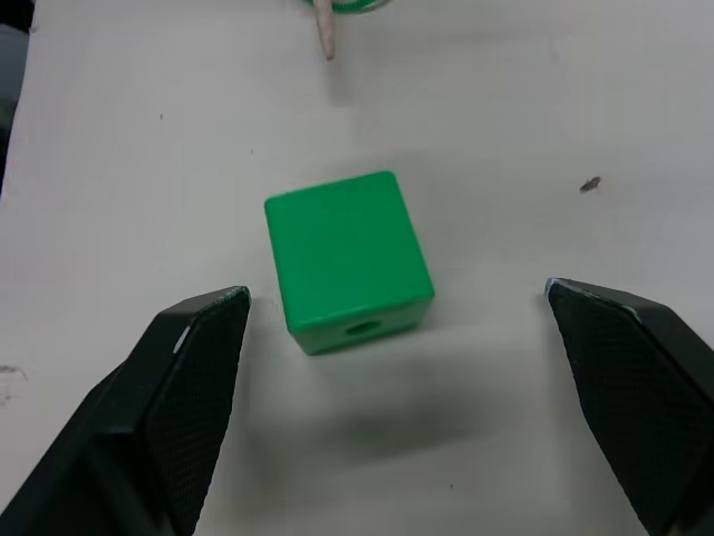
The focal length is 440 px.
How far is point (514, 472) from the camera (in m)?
0.091
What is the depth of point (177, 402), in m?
0.063
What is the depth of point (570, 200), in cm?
11.6
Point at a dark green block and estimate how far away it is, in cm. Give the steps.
Position in the image: (353, 274)
Endpoints: (279, 279), (417, 244)
Size in pixels = √((417 - 279)² + (279 - 244)²) = 142 px
Actual size ≈ 2.8 cm
Distance = focal length · actual size / size in pixels = 440 · 2.8 / 142 = 8.7 cm
